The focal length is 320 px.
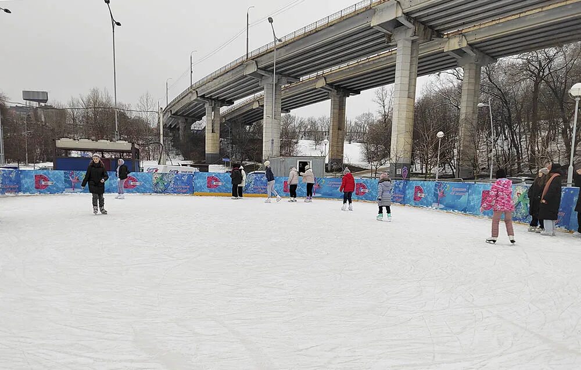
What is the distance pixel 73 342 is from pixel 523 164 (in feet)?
146

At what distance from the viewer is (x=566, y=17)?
2256cm

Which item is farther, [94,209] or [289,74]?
[289,74]

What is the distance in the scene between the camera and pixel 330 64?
1411 inches

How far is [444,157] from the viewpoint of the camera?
117 ft

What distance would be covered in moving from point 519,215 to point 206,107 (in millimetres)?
51658

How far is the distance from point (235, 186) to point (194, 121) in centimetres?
6861

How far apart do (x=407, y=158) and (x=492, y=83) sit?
20.5 metres

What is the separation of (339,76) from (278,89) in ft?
28.8

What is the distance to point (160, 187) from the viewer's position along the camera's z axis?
16547 millimetres

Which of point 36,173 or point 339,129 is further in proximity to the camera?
point 339,129

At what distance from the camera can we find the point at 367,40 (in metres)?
29.6

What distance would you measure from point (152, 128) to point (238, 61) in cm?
2927

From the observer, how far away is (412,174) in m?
40.8

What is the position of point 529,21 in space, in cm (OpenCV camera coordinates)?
(1826, -1247, 2422)

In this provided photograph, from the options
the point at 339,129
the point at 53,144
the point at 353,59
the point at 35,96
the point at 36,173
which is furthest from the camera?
the point at 35,96

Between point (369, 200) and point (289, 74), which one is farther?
point (289, 74)

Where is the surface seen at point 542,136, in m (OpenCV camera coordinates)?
(23.16, -4.42, 29.09)

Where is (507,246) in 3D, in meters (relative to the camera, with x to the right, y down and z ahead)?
(4.36, 1.24, 6.38)

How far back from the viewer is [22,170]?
47.4 ft

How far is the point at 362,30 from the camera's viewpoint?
27891 millimetres

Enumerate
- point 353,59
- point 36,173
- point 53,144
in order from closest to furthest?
point 36,173, point 53,144, point 353,59

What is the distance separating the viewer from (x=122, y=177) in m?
13.1
